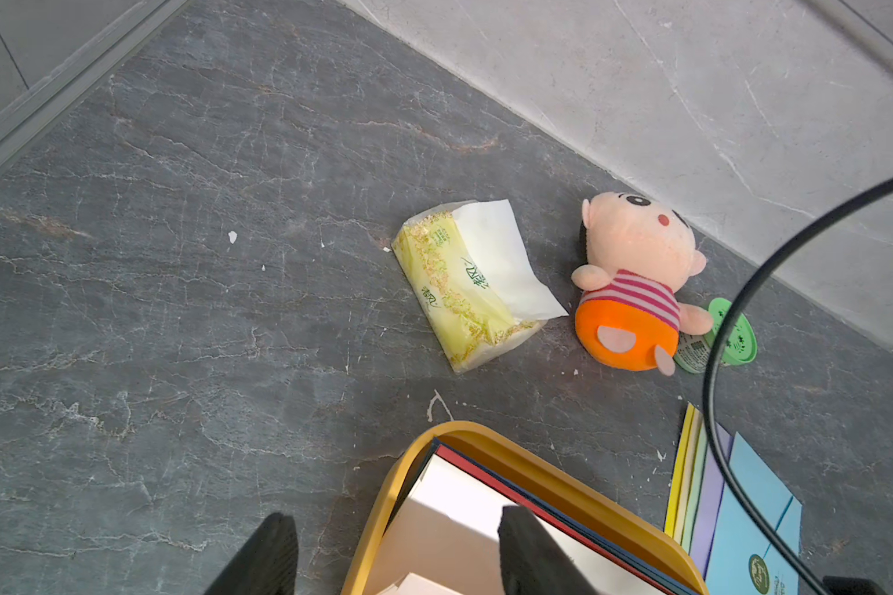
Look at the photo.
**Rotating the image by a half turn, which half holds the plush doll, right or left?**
left

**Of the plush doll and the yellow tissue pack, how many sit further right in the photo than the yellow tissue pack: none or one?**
one

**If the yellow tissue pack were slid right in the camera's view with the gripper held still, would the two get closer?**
no

